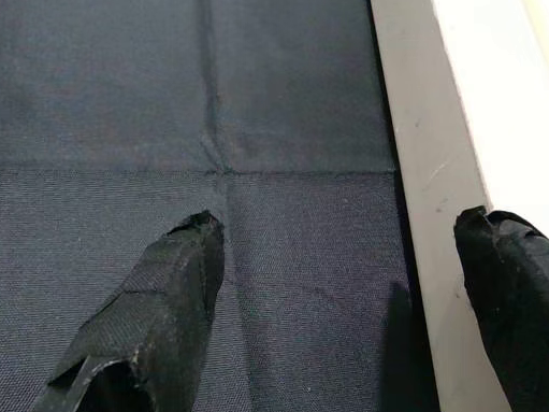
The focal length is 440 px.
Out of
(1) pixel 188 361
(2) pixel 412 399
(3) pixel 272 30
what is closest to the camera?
(1) pixel 188 361

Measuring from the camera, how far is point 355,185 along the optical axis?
0.155 m

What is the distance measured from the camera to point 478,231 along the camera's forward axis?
3.39 inches

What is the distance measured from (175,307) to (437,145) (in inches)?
3.17

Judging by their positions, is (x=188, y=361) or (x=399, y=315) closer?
(x=188, y=361)

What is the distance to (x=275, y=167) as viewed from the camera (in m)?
0.154

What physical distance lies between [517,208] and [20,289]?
132mm

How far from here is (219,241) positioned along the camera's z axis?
0.102 meters

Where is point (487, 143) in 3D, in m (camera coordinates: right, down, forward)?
(0.051, -0.015, 0.100)

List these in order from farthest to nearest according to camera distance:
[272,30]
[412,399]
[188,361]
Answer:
1. [272,30]
2. [412,399]
3. [188,361]

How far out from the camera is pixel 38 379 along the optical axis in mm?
119

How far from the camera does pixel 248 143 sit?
0.157 meters

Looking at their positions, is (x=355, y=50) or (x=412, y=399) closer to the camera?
(x=412, y=399)

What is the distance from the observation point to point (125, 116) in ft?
0.513

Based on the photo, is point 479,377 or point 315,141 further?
point 315,141

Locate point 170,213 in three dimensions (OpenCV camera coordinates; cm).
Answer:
(-3.3, 0.2, 14.3)

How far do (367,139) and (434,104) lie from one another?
48mm

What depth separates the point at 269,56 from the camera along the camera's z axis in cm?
17.7

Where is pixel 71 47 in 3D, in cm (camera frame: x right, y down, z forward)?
(-7.6, -6.0, 16.6)

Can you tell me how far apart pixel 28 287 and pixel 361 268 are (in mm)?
98

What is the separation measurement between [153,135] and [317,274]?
75mm

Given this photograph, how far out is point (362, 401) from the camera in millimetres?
124

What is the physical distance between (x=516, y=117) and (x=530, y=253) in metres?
0.049
